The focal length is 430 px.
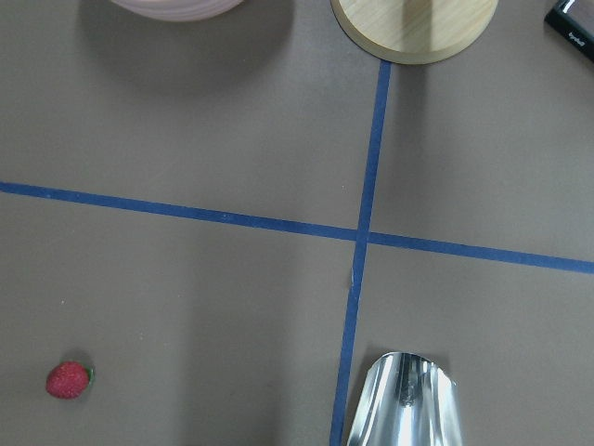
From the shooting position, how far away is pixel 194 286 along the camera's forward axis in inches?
14.93

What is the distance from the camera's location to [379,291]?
37.0 cm

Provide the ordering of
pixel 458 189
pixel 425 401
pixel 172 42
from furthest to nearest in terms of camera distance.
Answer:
pixel 172 42 → pixel 458 189 → pixel 425 401

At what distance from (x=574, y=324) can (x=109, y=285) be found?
403 mm

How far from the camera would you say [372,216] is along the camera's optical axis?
0.375 m

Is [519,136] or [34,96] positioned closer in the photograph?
[519,136]

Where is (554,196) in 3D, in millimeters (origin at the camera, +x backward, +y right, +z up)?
(-368, 220, 22)

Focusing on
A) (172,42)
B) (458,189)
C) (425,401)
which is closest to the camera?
(425,401)

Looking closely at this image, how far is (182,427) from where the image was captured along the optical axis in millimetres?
371

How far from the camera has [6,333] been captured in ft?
1.266

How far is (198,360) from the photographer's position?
0.375 meters

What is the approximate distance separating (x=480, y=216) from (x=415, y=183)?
0.062m

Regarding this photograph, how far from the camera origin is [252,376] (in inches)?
14.61

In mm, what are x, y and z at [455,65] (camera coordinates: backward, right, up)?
(-381, 139, 139)

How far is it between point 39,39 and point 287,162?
0.265 m

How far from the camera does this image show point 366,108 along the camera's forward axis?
1.255 feet

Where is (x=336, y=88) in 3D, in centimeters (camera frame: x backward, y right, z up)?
(-38.5, 3.4, 11.9)

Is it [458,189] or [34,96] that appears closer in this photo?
[458,189]

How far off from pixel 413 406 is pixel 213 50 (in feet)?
1.160

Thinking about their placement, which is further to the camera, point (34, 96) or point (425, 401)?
point (34, 96)

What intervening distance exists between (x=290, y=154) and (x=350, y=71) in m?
0.092

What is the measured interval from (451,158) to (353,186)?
0.089 meters

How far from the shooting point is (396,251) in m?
0.372
